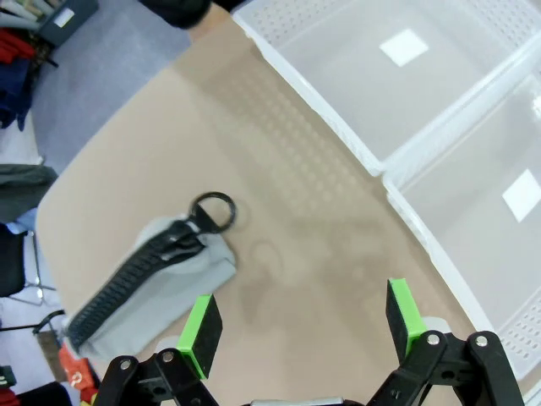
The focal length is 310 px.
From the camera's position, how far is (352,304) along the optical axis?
0.910ft

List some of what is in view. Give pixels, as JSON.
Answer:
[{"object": "pouch", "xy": [148, 288]}]

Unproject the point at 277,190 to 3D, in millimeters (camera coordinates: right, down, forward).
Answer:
(6, -17, 309)

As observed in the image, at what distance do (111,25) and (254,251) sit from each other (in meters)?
2.269

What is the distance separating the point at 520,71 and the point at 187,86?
0.389 meters

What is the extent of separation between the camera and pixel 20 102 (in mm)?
1812

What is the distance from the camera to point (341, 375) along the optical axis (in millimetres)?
270

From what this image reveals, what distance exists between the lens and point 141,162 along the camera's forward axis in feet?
1.160

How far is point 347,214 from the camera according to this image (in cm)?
28.9

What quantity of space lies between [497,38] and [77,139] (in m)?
2.029

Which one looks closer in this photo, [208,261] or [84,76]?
[208,261]

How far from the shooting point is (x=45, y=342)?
127.9 centimetres

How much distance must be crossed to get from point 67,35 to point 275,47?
255.0 cm

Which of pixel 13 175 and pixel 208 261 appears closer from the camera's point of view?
pixel 208 261

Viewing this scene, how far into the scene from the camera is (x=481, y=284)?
24.4 centimetres

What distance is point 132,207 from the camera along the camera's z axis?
1.144 feet

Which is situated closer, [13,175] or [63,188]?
[63,188]

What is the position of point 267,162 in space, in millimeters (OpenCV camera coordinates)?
(-4, -47, 315)
